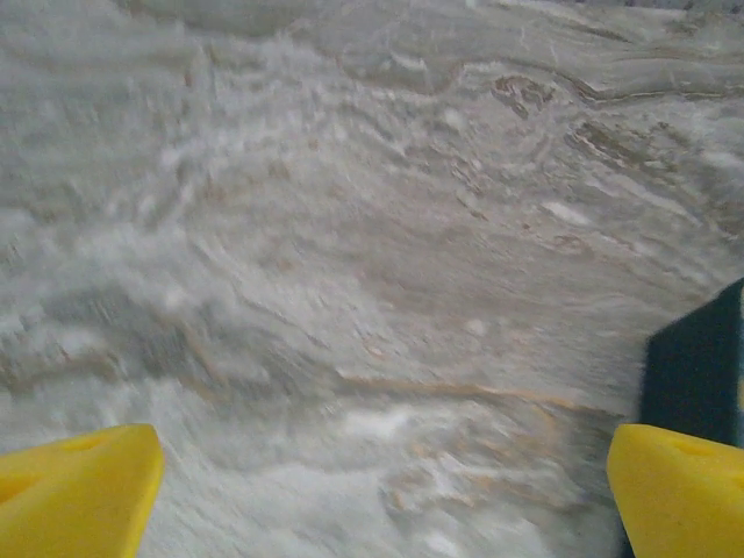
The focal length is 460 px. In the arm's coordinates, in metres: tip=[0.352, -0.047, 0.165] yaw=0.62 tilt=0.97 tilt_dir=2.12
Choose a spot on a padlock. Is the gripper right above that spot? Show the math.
Padlock: at (698, 360)
Spot straight below the gripper: (355, 503)
Offset right in the image ≈ 0.166 m
Offset up in the image ≈ 0.061 m
Image right, in the arm's axes = (cos(yaw), sin(yaw)) = (cos(0.62), sin(0.62)) = (0.814, 0.581)
Image up, in the arm's axes = (-sin(yaw), cos(yaw)) = (-0.581, 0.814)
Move = offset right × image right + offset up × image up = 0.166 × (0.814, 0.581) + 0.061 × (-0.581, 0.814) = (0.100, 0.146) m
New position = tip + move = (0.352, -0.047) + (0.100, 0.146) = (0.452, 0.099) m
Distance to move = √(0.100² + 0.146²) = 0.177 m
Lined up (within 0.02 m)? 0.177 ≥ 0.02, so no
